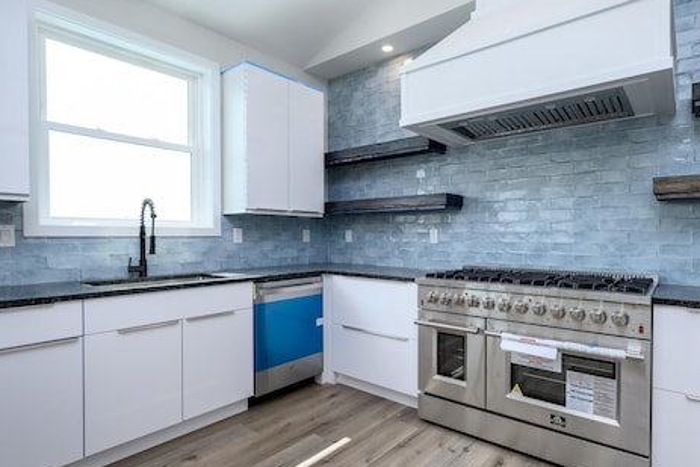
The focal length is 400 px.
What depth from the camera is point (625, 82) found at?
1719 millimetres

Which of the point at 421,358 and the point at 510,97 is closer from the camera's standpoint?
the point at 510,97

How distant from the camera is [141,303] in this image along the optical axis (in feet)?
7.37

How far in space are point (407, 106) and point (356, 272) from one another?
1.22 meters

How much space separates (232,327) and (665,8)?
2802 millimetres

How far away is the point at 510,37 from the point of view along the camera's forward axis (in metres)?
2.05

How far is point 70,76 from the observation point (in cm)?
268

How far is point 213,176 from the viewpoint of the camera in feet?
10.7

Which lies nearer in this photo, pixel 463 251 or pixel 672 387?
pixel 672 387

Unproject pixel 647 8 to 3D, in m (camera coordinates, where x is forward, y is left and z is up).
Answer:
(1.64, -1.28, 0.96)

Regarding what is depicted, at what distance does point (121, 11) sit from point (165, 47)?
30cm

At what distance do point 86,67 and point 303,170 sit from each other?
5.17 feet

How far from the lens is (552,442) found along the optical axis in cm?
198

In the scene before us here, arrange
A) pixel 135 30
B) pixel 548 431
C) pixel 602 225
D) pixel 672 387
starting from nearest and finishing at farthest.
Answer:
pixel 672 387 < pixel 548 431 < pixel 602 225 < pixel 135 30

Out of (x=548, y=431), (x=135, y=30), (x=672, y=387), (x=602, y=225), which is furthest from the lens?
(x=135, y=30)

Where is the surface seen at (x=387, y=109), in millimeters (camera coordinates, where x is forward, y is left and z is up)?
(3610, -356, 1105)

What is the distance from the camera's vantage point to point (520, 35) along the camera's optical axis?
2.01 meters

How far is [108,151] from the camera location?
2847 mm

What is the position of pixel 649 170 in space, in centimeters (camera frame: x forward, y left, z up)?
(220, -174, 37)

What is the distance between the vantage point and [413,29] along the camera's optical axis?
3081 millimetres

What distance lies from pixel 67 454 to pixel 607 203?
10.4ft

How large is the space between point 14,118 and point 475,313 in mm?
2518
